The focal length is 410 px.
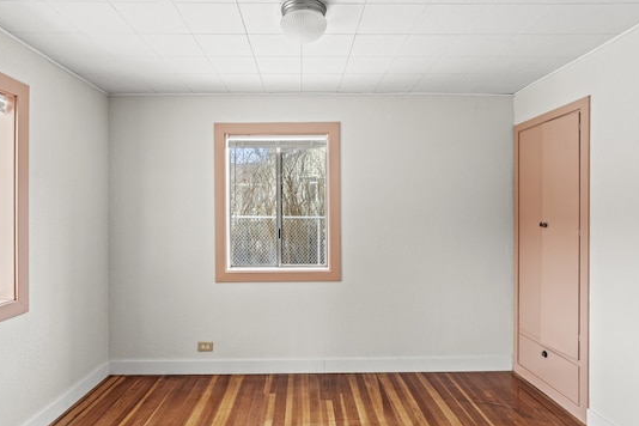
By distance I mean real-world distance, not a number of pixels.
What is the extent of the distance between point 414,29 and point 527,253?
7.04 ft

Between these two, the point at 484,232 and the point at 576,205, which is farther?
the point at 484,232

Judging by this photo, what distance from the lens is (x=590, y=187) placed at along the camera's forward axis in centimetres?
276

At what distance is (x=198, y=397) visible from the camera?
10.2 feet

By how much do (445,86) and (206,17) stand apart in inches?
83.2

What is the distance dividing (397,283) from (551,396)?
1.42 m

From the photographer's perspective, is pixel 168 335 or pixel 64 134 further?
pixel 168 335

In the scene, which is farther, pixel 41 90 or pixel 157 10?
pixel 41 90

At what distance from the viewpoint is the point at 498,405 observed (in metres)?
3.03

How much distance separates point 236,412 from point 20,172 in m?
2.12

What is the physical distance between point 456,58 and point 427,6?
818 mm

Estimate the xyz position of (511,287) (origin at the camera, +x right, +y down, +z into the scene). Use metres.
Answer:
(1.73, 0.68, 3.72)

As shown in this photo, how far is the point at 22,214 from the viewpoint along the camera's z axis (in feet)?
8.03

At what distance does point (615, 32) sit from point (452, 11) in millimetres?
1085

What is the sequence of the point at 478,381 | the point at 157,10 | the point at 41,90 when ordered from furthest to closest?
the point at 478,381 → the point at 41,90 → the point at 157,10

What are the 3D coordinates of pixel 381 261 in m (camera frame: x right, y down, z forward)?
(0.55, 0.44, 3.67)

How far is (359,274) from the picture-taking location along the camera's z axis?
366cm

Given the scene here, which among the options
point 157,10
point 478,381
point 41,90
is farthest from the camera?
point 478,381

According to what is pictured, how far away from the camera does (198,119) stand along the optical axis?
362cm

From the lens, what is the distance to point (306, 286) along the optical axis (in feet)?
12.0

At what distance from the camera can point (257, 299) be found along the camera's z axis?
3.62m

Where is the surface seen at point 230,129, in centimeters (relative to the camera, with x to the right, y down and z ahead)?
(-80, -74, 362)

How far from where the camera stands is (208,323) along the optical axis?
141 inches
